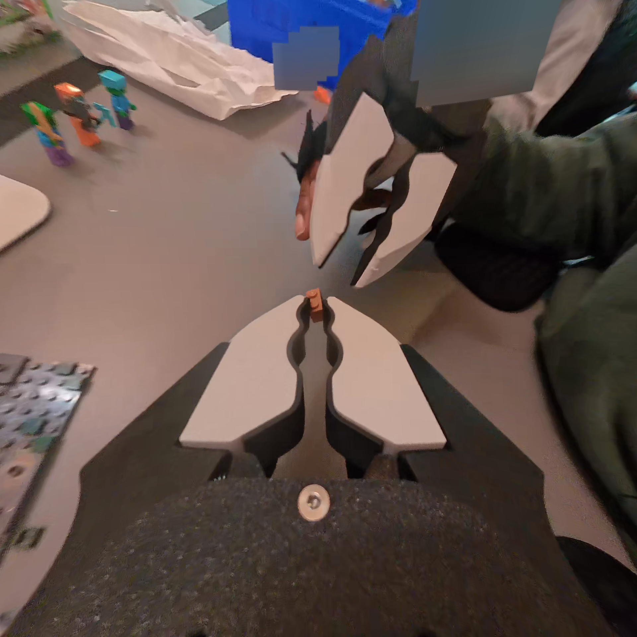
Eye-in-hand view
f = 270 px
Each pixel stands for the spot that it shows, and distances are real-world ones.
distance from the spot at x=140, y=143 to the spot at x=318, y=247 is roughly 27.3 cm
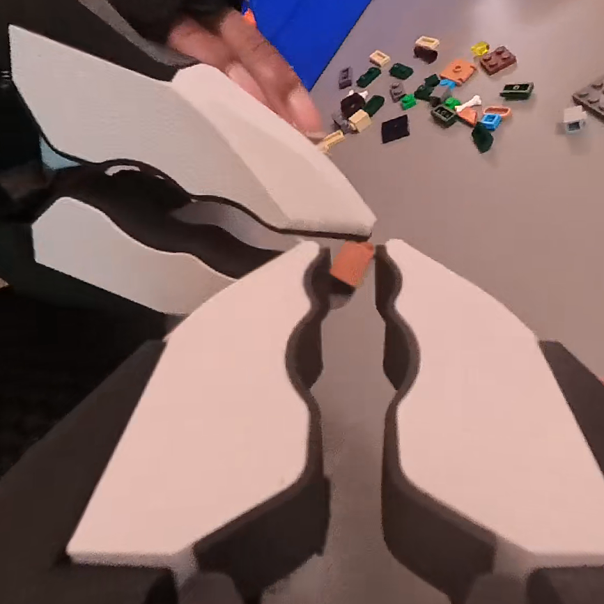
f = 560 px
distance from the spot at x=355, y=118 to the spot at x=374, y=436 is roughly 19.7 cm
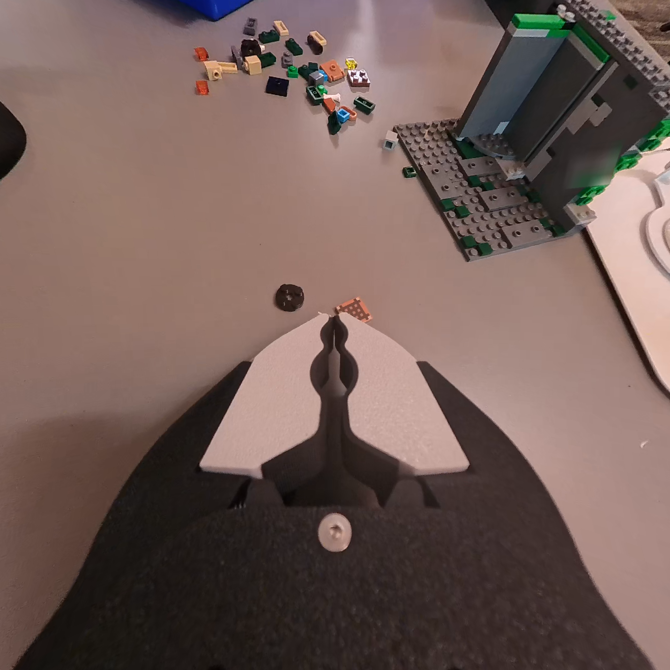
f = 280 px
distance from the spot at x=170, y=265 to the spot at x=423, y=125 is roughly 22.0 cm
